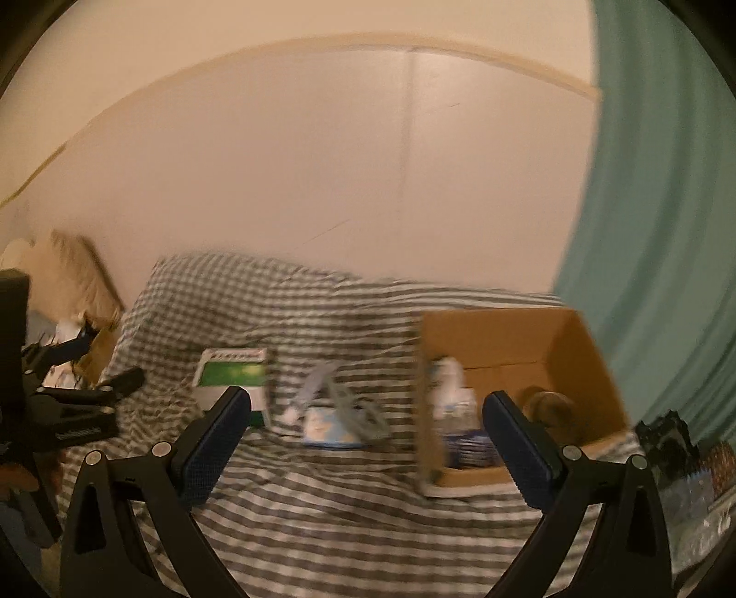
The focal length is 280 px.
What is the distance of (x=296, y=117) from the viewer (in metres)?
0.364

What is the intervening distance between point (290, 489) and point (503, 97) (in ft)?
1.880

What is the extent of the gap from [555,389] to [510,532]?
214mm

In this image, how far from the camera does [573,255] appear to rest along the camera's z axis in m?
0.459

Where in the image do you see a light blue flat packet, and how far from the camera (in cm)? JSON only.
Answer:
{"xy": [331, 426], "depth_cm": 31.6}

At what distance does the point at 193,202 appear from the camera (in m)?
0.464

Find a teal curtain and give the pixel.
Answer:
(658, 230)

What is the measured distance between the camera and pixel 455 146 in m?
0.371

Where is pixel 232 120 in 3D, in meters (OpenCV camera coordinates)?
(-0.234, -0.322, 0.365)

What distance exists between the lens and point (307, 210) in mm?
463

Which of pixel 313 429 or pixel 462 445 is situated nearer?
pixel 462 445

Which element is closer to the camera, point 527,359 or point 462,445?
point 462,445

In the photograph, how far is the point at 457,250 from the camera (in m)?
0.475

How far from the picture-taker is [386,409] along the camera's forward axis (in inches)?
13.75

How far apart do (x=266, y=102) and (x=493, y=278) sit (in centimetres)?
50.9

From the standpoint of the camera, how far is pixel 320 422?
321 millimetres

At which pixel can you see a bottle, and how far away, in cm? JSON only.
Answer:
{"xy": [453, 396], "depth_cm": 29.2}

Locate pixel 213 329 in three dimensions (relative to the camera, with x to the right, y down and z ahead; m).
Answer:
(-0.267, 0.036, 0.433)

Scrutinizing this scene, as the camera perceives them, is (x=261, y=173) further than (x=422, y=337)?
Yes

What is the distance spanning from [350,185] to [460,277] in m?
0.255
